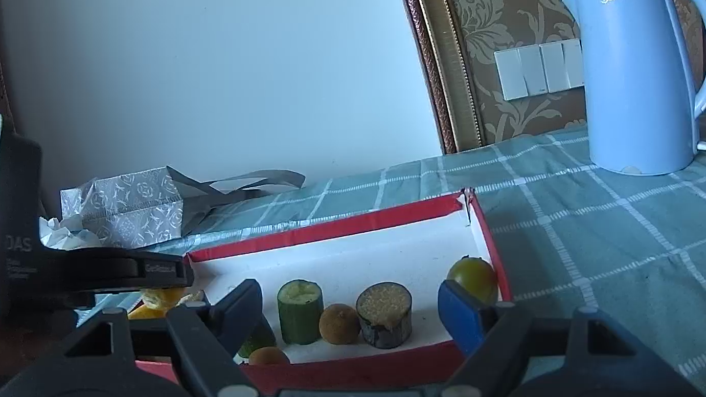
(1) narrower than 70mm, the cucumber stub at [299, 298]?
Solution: yes
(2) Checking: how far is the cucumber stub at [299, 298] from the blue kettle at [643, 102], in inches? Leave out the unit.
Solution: 15.7
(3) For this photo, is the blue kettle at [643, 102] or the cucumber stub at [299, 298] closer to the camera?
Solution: cucumber stub
